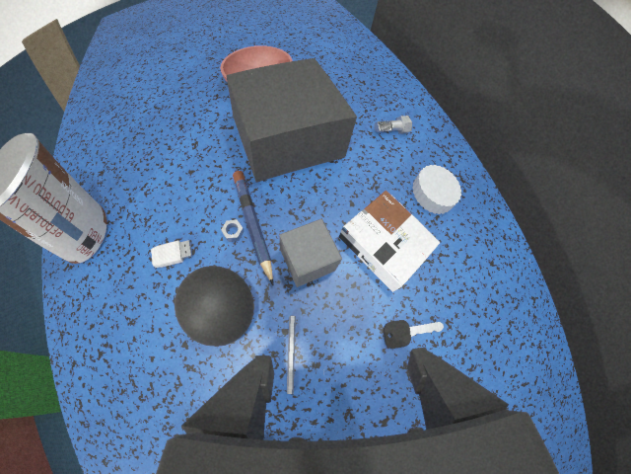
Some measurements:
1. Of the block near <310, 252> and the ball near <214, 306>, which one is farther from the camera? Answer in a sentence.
Between the block near <310, 252> and the ball near <214, 306>, the one that lies farther from the camera is the block.
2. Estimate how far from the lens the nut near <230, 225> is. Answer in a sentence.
The distance between the lens and the nut near <230, 225> is 238 millimeters.
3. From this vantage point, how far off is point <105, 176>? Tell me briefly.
Looking through the camera, point <105, 176> is about 251 millimeters away.
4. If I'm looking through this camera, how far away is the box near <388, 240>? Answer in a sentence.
The camera is separated from the box near <388, 240> by 227 millimeters.
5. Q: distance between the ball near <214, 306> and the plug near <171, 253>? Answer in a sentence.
Going straight from the ball near <214, 306> to the plug near <171, 253> covers 87 millimeters.
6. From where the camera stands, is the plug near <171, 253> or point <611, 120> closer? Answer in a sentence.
Between the plug near <171, 253> and point <611, 120>, the one that comes first in depth is the plug near <171, 253>.
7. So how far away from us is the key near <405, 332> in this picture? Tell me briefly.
The key near <405, 332> sits 218 millimeters from the camera.
